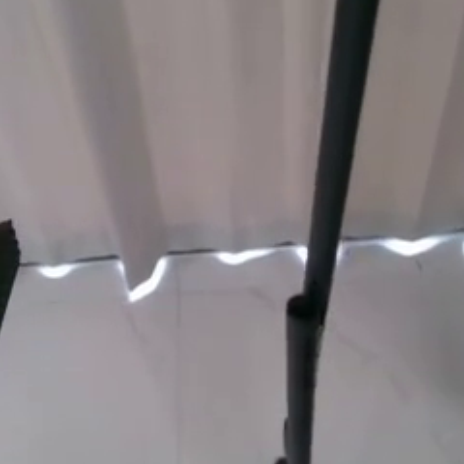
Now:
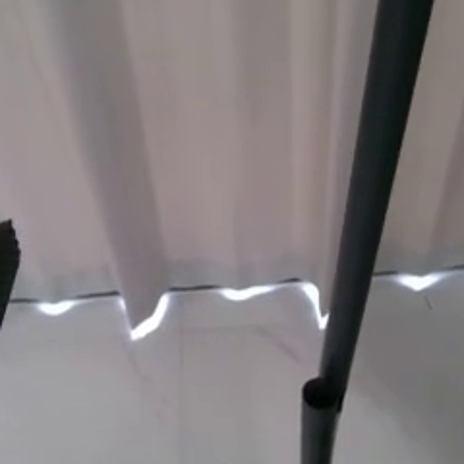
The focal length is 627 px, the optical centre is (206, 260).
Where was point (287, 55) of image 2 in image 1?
[280, 17]
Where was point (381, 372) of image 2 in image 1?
[373, 330]
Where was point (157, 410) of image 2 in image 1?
[156, 368]
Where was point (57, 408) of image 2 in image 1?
[58, 367]
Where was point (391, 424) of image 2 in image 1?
[381, 379]
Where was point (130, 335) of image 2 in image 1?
[128, 297]
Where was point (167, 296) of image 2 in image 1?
[164, 260]
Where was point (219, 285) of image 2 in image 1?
[215, 248]
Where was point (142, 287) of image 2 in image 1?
[140, 250]
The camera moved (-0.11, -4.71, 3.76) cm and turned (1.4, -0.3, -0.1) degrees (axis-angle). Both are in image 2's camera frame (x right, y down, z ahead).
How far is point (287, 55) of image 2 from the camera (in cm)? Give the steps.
Match in image 1: (280, 17)
Lens distortion: small
With the camera's turn undone = (280, 17) rotated by (-1.4, 0.3, 0.1) degrees = (283, 34)
Parallax in y = 34 − 55 = -21 px
Pixels from centre = 34 − 260 = -226 px
Depth = (focal length × move down − pixels from centre × move ahead) / parallax = (627 × (-4.71) − (-226) × 3.76) / (-21) = (-2953.17 − (-849.76)) / (-21) = -2103.41 / (-21) = 100.2 cm
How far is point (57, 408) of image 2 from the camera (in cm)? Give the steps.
Match in image 1: (58, 367)
Lens distortion: small
With the camera's turn undone = (58, 367) rotated by (-1.4, 0.3, 0.1) degrees = (61, 382)
Parallax in y = 382 − 408 = -26 px
Pixels from centre = 382 − 260 = 122 px
Depth = (focal length × move down − pixels from centre × move ahead) / parallax = (627 × (-4.71) − 122 × 3.76) / (-26) = (-2953.17 − 458.72) / (-26) = -3411.89 / (-26) = 131.2 cm
